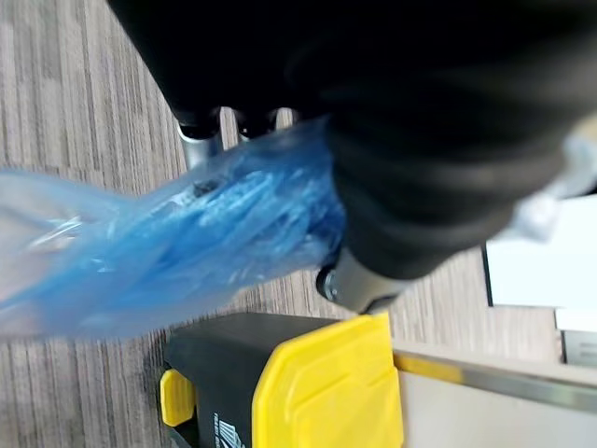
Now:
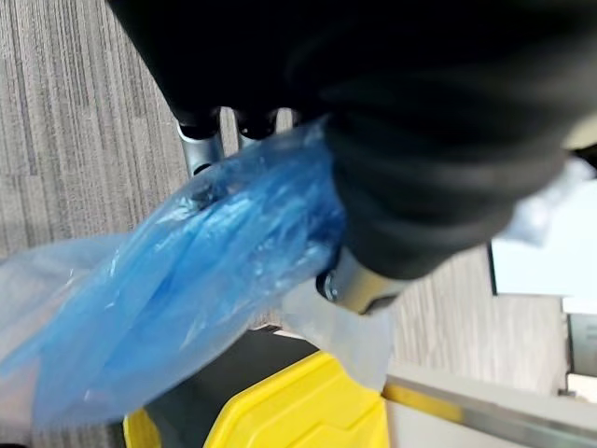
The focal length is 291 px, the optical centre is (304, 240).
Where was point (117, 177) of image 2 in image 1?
[164, 176]
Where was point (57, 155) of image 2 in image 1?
[118, 154]
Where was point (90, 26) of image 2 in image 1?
hidden
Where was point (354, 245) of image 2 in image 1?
on the gripper
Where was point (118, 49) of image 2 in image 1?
hidden
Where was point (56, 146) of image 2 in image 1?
[117, 146]
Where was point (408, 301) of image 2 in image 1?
[408, 304]
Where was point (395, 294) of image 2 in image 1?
on the gripper
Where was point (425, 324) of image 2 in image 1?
[425, 328]
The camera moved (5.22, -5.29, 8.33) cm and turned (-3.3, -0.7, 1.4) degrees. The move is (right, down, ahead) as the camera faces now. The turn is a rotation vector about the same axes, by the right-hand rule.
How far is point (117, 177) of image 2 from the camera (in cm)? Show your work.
In image 1: (164, 176)
Lens distortion: small
Corrected for the turn = (164, 176) rotated by (3.3, 0.7, -1.4) degrees = (165, 162)
Disparity in x = 165 − 117 = 48 px
Pixels from centre = 165 − 304 = -139 px
Depth = (focal length × move right − pixels from centre × move ahead) ÷ disparity = (291 × 5.22 − (-139) × 8.33) ÷ 48 = (1519.02 − (-1157.87)) ÷ 48 = 2676.89 ÷ 48 = 55.8 cm
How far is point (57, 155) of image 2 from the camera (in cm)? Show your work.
In image 1: (118, 154)
Lens distortion: small
Corrected for the turn = (118, 154) rotated by (3.3, 0.7, -1.4) degrees = (117, 141)
Disparity in x = 117 − 57 = 60 px
Pixels from centre = 117 − 304 = -187 px
Depth = (focal length × move right − pixels from centre × move ahead) ÷ disparity = (291 × 5.22 − (-187) × 8.33) ÷ 60 = (1519.02 − (-1557.71)) ÷ 60 = 3076.73 ÷ 60 = 51.3 cm
